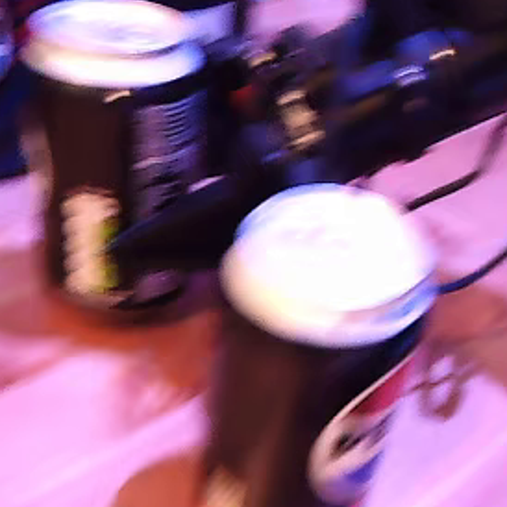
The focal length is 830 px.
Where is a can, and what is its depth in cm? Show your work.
Location: (113, 139)
Edge pixels: (24, 153), (202, 153)
Size in pixels = 202 - 24 = 178 px
Actual size ≈ 6.8 cm
Distance from the camera = focal length · actual size / size in pixels = 830 · 6.8 / 178 = 31.7 cm
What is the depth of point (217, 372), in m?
0.263
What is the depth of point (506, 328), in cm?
42.3
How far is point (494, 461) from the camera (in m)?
0.351
